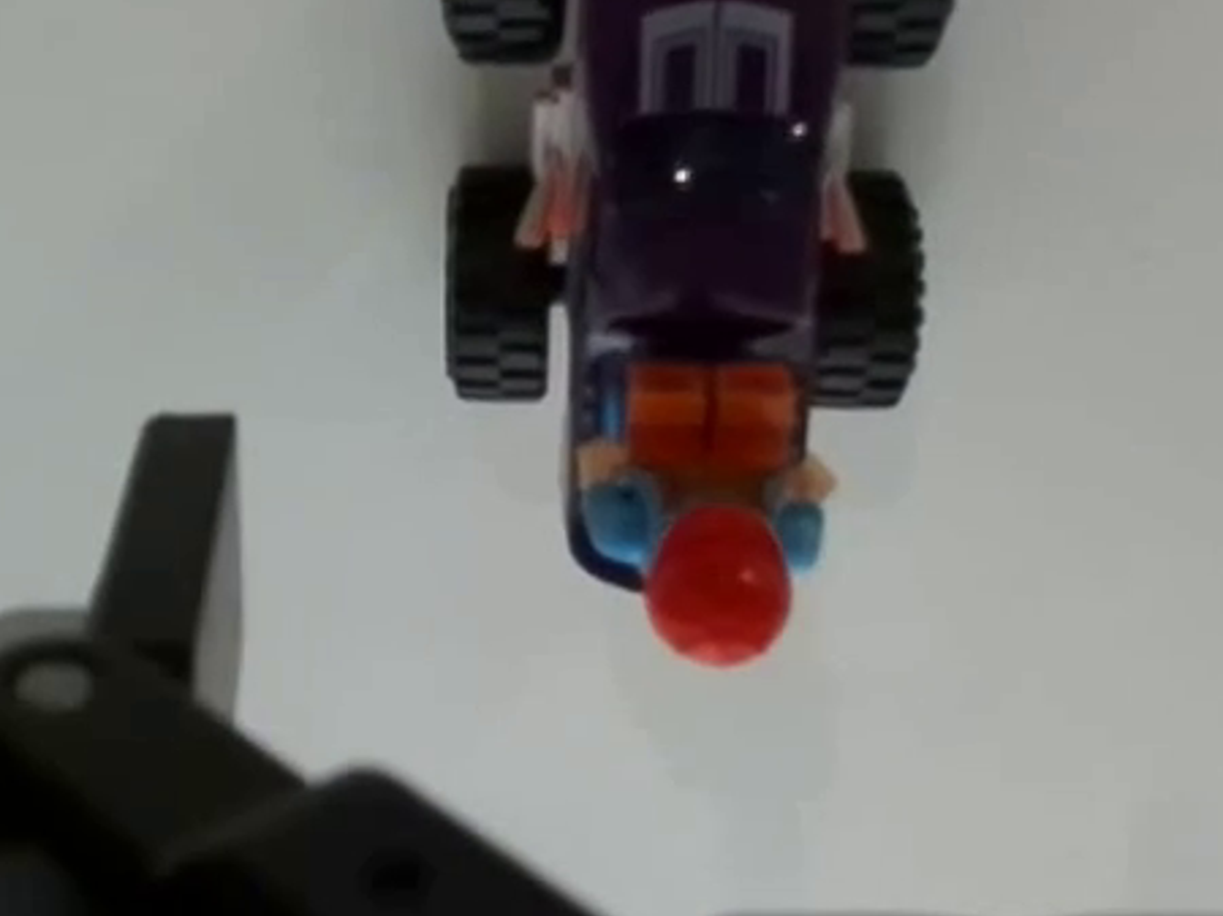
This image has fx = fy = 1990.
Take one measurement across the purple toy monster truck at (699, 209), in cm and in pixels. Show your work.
Actual size: about 5.2 cm
Opposite edges: (452, 209), (914, 209)
Size in the image = 914 - 452 = 462 px
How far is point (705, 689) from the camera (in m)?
0.267
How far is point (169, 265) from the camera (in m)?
0.248
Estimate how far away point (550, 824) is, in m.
0.276
